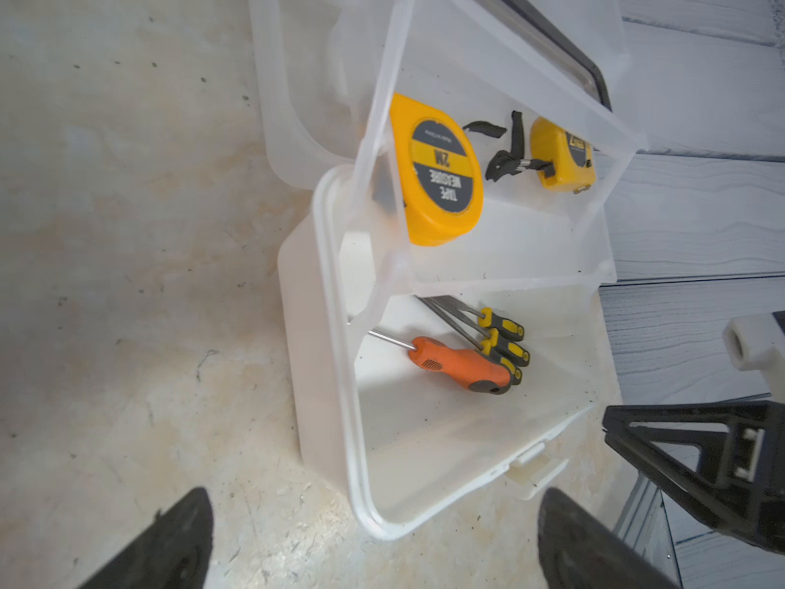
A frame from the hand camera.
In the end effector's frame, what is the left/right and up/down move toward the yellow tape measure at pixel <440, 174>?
Move the gripper 1.3 in to the right and 2.8 in up.
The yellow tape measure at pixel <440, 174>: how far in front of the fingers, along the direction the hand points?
3.5 in.
